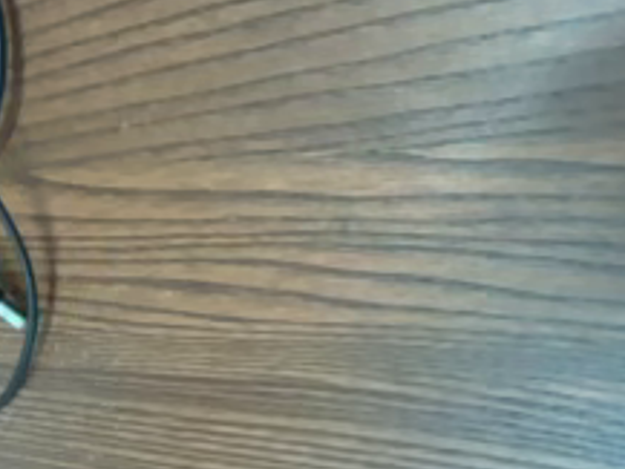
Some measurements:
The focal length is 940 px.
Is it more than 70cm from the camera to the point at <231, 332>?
No
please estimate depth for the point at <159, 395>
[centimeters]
It's 32cm away.
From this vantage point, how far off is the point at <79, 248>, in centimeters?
The camera is 32cm from the point at <79, 248>.
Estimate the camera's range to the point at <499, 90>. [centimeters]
Estimated at 24cm.
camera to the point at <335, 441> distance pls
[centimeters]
Somewhere near 30cm.
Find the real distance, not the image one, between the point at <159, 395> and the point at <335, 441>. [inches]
About 3in, straight-line.
